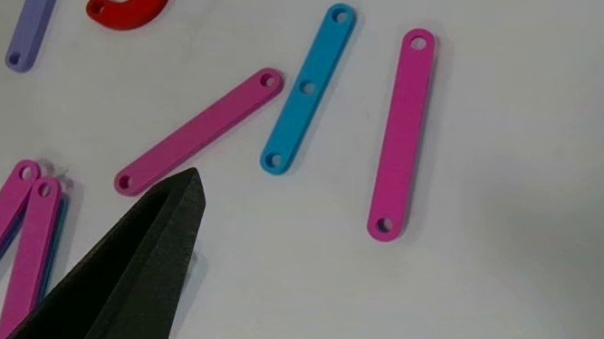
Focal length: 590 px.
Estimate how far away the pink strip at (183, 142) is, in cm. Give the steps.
Actual span ≈ 13.2 cm
Endpoints: (117, 191), (280, 73)
Apparent span = √((280 − 117)² + (191 − 73)²) = 201 px
Distance = focal length × actual span ÷ apparent span = 590 × 13.2 ÷ 201 = 38.7 cm
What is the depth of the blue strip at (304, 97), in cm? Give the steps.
Actual span ≈ 12.0 cm
Endpoints: (270, 173), (346, 5)
Apparent span = √((346 − 270)² + (173 − 5)²) = 184 px
Distance = focal length × actual span ÷ apparent span = 590 × 12.0 ÷ 184 = 38.5 cm
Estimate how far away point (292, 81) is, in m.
0.384
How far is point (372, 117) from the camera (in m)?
0.369
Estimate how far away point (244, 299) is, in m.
0.359
